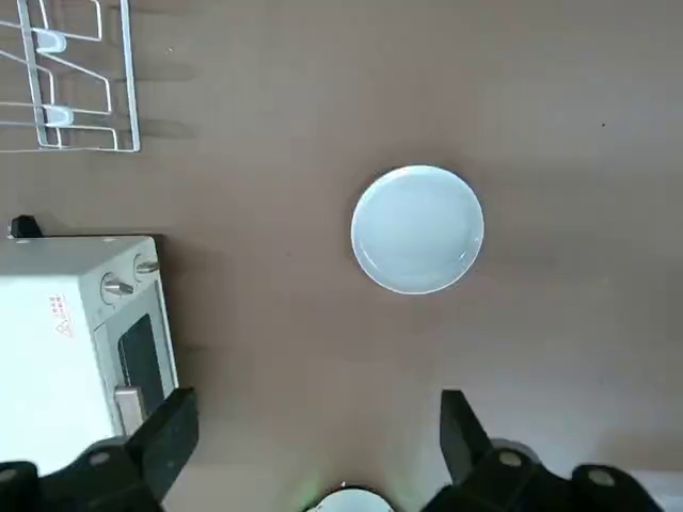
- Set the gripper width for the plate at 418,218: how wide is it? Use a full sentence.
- The estimated width of the plate at 418,218 is 7.4 in.
